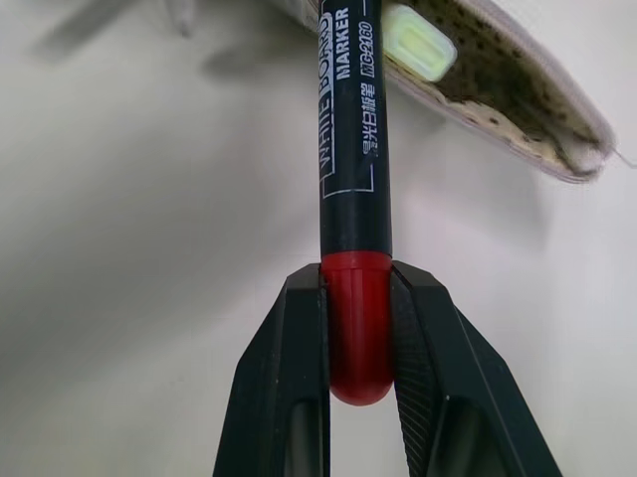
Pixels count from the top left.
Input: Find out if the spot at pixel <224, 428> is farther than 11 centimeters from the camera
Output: No
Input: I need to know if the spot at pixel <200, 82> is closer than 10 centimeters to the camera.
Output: No
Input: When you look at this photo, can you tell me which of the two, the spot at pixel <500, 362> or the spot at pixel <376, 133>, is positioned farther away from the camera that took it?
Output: The spot at pixel <376, 133>
